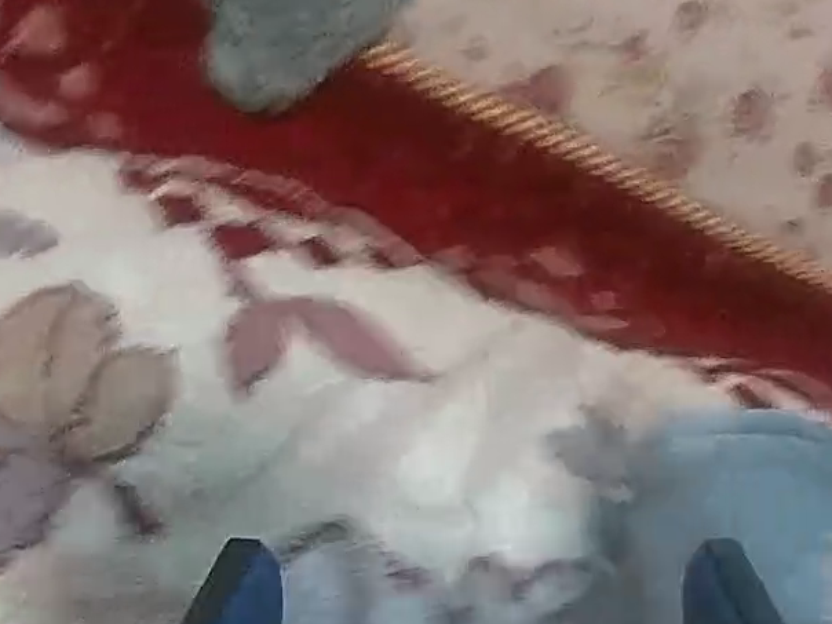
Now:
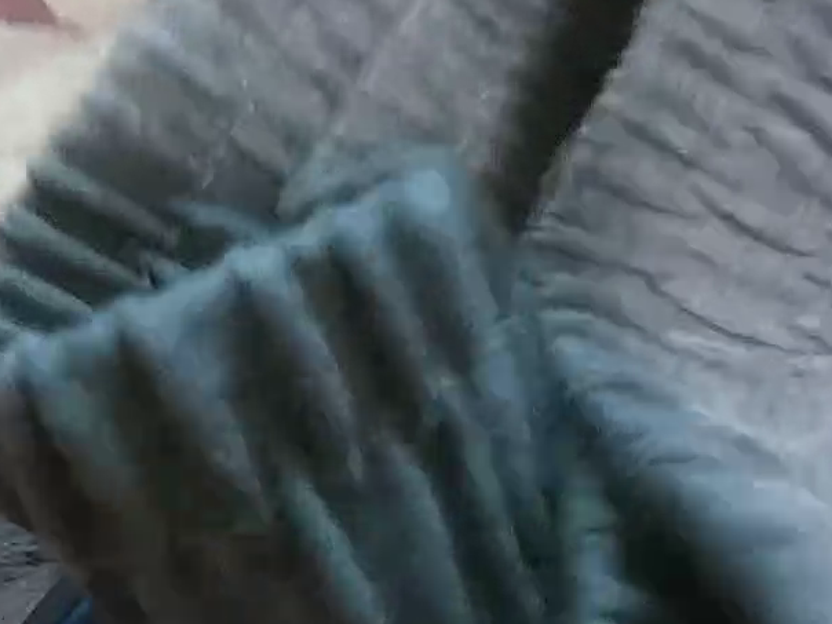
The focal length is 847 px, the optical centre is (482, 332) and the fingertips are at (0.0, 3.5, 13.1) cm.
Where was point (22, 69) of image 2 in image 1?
[418, 428]
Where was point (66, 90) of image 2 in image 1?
[464, 447]
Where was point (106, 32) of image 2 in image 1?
[472, 381]
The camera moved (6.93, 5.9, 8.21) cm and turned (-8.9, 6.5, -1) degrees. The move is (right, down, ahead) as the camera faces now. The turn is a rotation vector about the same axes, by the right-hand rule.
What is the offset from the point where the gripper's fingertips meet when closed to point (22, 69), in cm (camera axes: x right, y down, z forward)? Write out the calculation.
Same point in image 1: (418, 428)
Lens distortion: too large to triangulate
Depth by eye ~ 19.6 cm
Right of the camera ~ -12.4 cm
Down from the camera ~ -7.1 cm
Offset = (right, down, depth) - fingertips = (-12.4, -7.1, 19.6) - (0.0, 3.5, 13.1) = (-12.4, -10.6, 6.5) cm
If I closed now, would that point be between the fingertips? no
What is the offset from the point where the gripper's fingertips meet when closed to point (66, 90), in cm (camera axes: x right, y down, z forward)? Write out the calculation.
Same point in image 1: (464, 447)
Lens distortion: too large to triangulate
Depth by eye ~ 19.7 cm
Right of the camera ~ -10.9 cm
Down from the camera ~ -6.4 cm
Offset = (right, down, depth) - fingertips = (-10.9, -6.4, 19.7) - (0.0, 3.5, 13.1) = (-10.9, -9.9, 6.6) cm
If I closed now, would that point be between the fingertips? no
